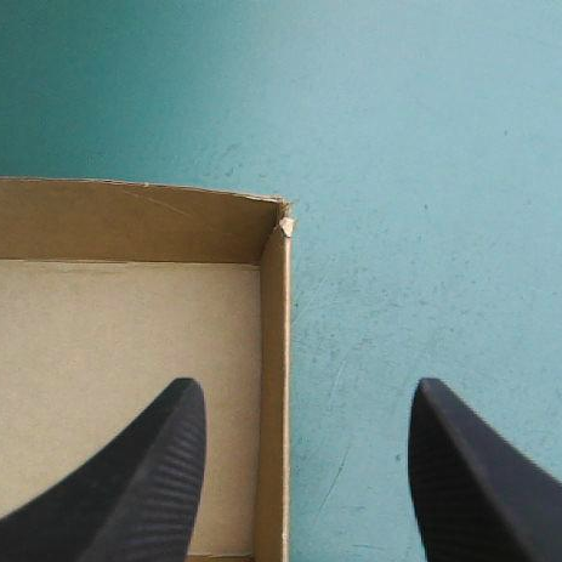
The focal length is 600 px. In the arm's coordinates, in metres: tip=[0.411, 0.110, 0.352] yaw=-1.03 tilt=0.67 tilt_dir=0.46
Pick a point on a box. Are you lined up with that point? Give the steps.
Box: at (66, 296)
Spot straight below the gripper: (267, 440)
Gap right in the image ≈ -0.124 m
Gap up in the image ≈ 0.079 m
Image right, in the arm's axes = (cos(yaw), sin(yaw)) = (cos(-1.03), sin(-1.03)) = (0.515, -0.857)
Image up, in the arm's axes = (-sin(yaw), cos(yaw)) = (0.857, 0.515)
Move = gap right × image right + gap up × image up = -0.124 × (0.515, -0.857) + 0.079 × (0.857, 0.515) = (0.004, 0.147) m
New position = tip + move = (0.411, 0.110) + (0.004, 0.147) = (0.415, 0.257) m
Length of the move = √(0.004² + 0.147²) = 0.147 m
Lined up (within 0.02 m)? 0.147 ≥ 0.02, so no
